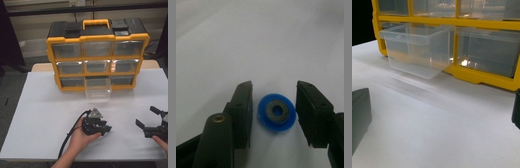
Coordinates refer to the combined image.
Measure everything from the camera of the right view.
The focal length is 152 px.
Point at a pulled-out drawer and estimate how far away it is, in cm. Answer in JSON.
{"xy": [417, 49], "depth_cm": 26.1}
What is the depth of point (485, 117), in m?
0.22
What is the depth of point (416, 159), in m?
0.17
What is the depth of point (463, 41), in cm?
29.8
